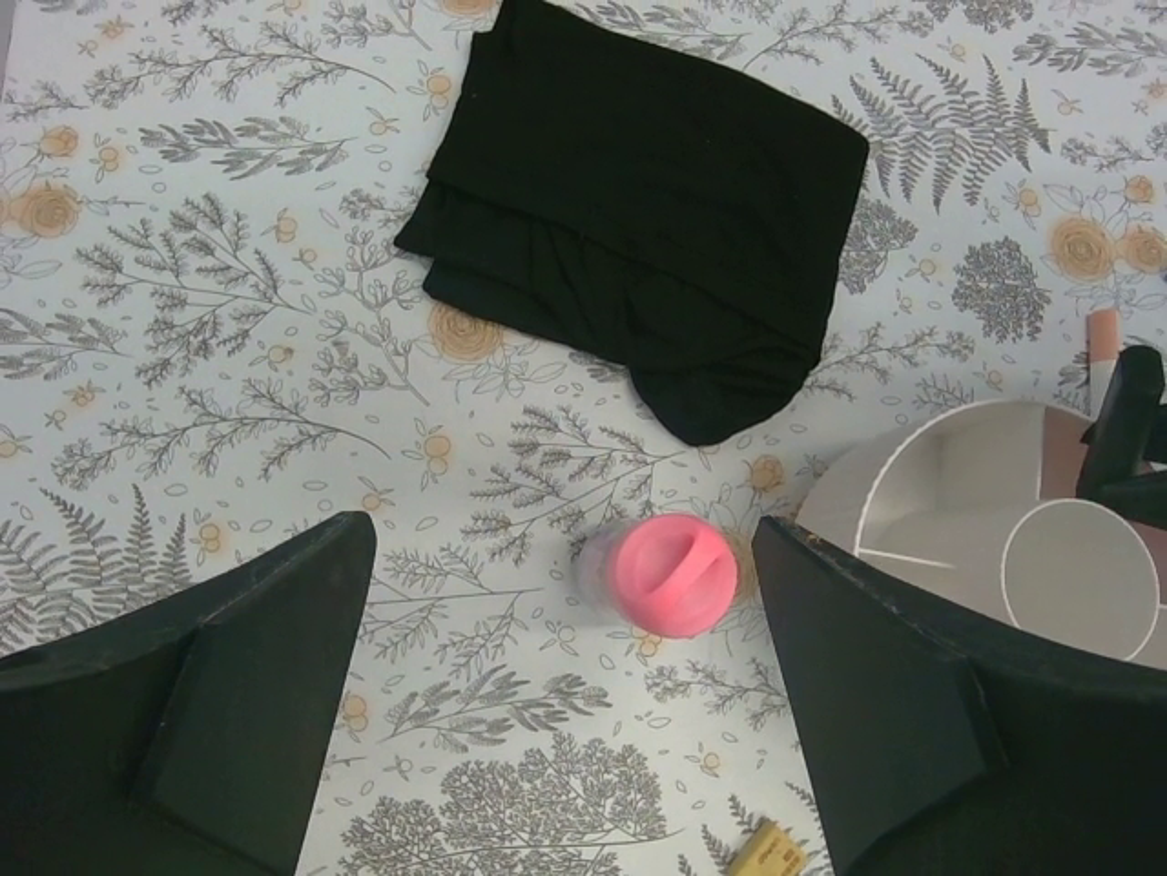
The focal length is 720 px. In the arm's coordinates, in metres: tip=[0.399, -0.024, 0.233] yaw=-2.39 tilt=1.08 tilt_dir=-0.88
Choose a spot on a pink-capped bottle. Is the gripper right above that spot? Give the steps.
Pink-capped bottle: at (659, 573)
Spot straight below the gripper: (520, 566)
Gap right in the image: about 0.041 m
Gap up in the image: about -0.006 m
Image right, in the arm's axes = (cos(yaw), sin(yaw)) = (cos(-2.39), sin(-2.39)) = (-0.731, -0.683)
Image up, in the arm's axes = (-sin(yaw), cos(yaw)) = (0.683, -0.731)
Move = gap right * image right + gap up * image up = 0.041 * (-0.731, -0.683) + (-0.006) * (0.683, -0.731) = (-0.034, -0.024) m
Target = tip + move = (0.399, -0.024) + (-0.034, -0.024) = (0.365, -0.048) m
Distance to move = sqrt((-0.034)^2 + (-0.024)^2) = 0.042 m
Lined up (within 0.02 m)? 0.042 >= 0.02, so no
